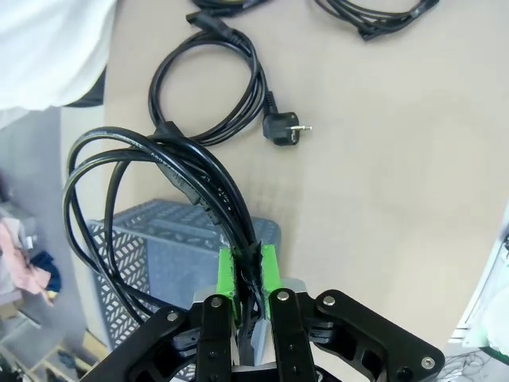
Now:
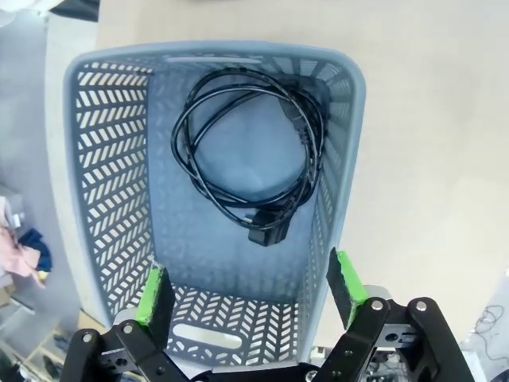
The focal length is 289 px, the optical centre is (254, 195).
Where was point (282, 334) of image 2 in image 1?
out of view
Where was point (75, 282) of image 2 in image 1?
[83, 304]
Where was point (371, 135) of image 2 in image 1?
[312, 264]
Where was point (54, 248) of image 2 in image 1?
[64, 271]
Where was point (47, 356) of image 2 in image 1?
[50, 370]
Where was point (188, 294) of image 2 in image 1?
hidden
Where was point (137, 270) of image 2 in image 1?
hidden
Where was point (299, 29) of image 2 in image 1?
[258, 182]
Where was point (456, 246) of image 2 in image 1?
hidden
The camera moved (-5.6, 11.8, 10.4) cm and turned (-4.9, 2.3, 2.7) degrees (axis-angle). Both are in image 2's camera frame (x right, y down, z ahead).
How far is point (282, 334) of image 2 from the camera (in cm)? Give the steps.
Same point in image 1: out of view, so can't triangulate
Depth by eye ≈ 32.0 cm
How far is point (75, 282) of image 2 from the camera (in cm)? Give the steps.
Same point in image 1: (83, 304)
Lens distortion: too large to triangulate
Depth by eye ≈ 182.8 cm
